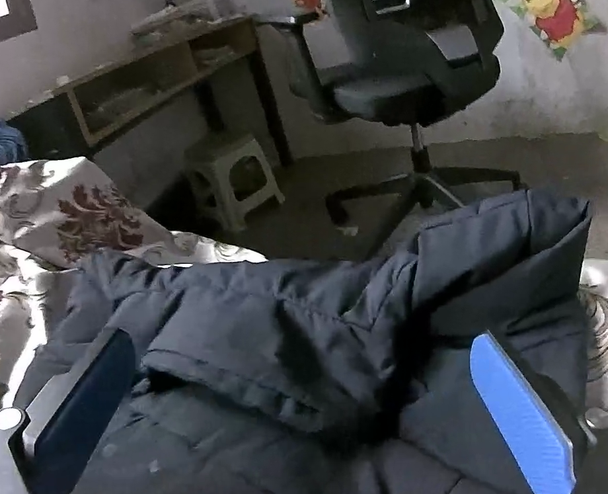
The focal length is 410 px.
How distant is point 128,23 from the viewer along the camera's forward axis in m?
1.303

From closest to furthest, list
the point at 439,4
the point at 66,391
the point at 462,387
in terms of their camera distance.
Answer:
the point at 66,391, the point at 462,387, the point at 439,4

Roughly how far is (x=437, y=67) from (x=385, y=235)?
18.93 inches

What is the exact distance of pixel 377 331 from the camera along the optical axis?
0.792 feet

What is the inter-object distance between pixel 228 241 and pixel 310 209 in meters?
0.320

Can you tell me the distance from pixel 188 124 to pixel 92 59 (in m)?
0.583

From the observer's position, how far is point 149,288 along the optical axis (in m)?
0.337

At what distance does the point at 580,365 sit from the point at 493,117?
1.595 meters

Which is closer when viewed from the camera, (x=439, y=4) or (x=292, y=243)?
(x=439, y=4)

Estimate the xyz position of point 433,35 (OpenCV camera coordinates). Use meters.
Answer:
(0.267, -0.429, 0.719)

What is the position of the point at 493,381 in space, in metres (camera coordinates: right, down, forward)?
(0.050, 0.037, 0.095)

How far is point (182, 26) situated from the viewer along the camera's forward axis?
1.228 meters

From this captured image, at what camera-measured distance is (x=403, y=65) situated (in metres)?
0.737

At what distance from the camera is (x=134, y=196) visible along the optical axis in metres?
1.390

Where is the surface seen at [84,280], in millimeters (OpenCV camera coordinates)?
(-269, 45, 445)

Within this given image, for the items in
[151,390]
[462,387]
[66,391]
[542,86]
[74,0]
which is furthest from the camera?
[542,86]

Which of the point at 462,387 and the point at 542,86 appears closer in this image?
the point at 462,387

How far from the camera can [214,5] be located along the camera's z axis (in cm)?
144.5

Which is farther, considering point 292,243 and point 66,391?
point 292,243

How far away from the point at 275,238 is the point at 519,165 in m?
0.948

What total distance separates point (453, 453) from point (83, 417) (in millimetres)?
182

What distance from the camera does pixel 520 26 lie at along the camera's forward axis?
1.259 meters

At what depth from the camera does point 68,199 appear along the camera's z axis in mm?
548
